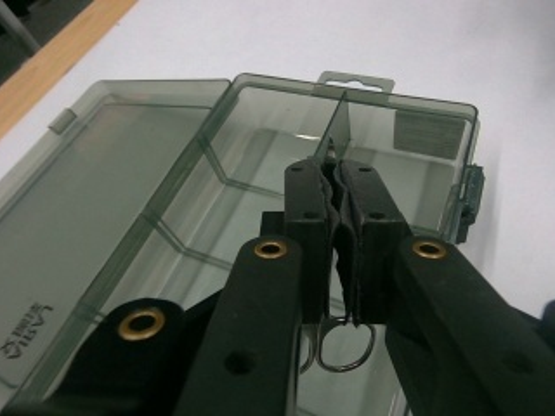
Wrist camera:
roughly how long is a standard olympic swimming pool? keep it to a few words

about 50 metres

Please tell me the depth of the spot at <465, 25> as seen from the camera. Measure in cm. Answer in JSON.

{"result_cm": 26.4}

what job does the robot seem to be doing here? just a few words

handling something in a compartment box

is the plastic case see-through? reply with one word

yes

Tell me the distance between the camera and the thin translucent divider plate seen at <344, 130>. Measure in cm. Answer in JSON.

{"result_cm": 20.4}

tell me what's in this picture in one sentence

a black robot gripper reaches over an open, clear plastic compartment box on a white table, with metal loops that look like scissor handles visible below the jaws.

